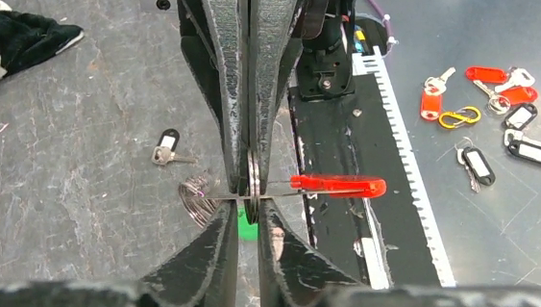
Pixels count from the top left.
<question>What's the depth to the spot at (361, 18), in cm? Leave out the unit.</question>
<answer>59.8</answer>
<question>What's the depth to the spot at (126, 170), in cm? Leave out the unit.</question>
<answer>48.3</answer>
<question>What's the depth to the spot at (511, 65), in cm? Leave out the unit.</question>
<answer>54.5</answer>
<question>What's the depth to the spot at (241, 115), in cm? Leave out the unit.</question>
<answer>12.6</answer>
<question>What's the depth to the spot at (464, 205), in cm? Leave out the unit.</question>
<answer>44.6</answer>
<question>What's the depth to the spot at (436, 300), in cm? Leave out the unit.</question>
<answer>3.4</answer>
